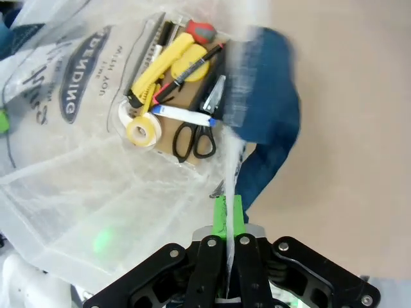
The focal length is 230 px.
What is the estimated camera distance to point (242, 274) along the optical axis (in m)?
0.079

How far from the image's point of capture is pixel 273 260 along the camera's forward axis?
0.304 ft

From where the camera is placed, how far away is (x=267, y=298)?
6.6cm

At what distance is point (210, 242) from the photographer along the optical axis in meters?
0.102

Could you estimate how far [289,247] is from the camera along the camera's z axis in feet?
0.307

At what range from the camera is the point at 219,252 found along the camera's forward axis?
0.310 ft

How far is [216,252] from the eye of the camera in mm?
95

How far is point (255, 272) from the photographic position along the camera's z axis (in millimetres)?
80

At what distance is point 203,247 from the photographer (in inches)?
3.88
